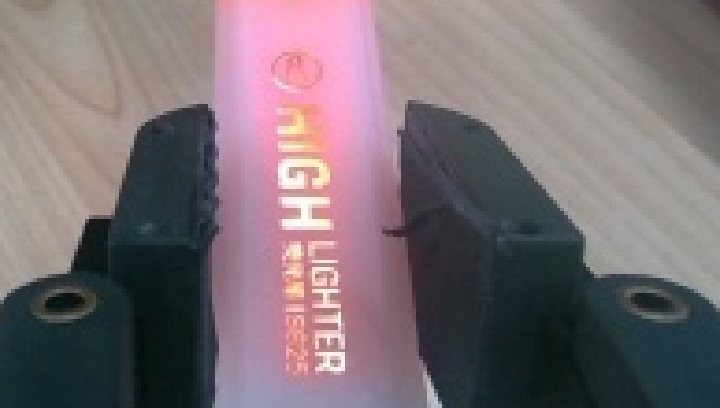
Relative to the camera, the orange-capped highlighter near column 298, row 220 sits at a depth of 90 mm.
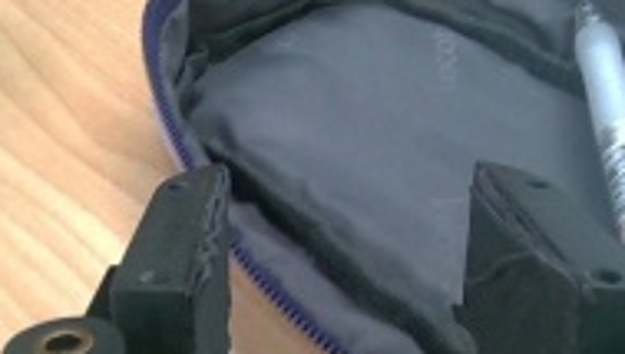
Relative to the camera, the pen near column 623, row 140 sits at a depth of 173 mm.
